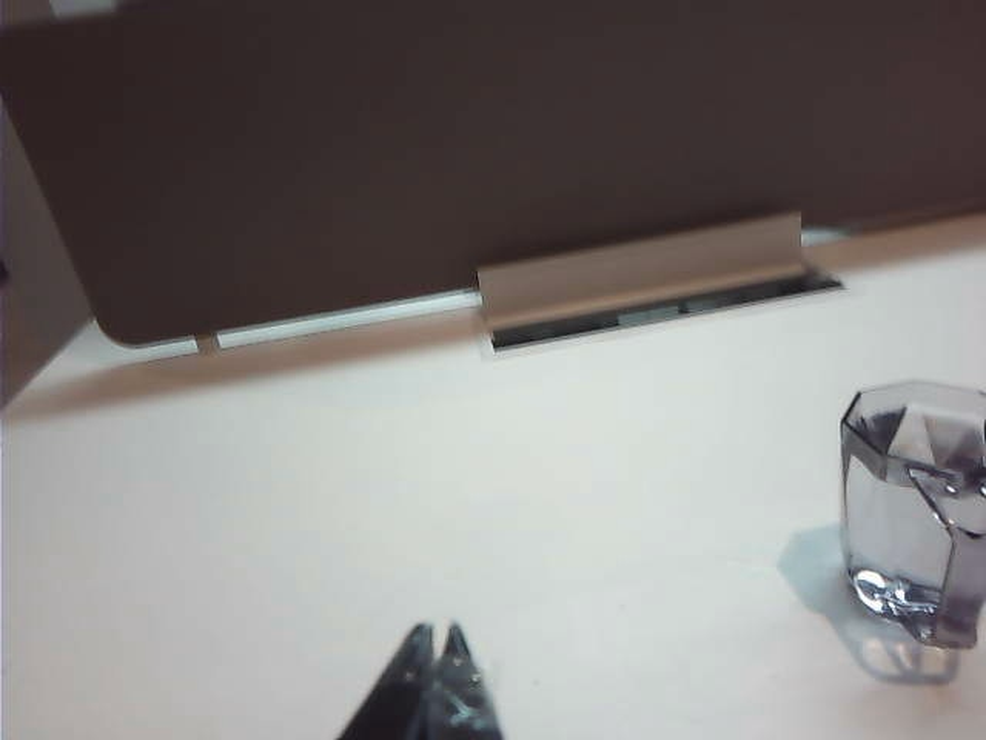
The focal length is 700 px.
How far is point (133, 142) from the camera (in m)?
0.669
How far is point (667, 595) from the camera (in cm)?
38.5
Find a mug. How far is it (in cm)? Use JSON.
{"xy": [917, 511], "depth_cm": 30.6}
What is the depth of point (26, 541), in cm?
50.8
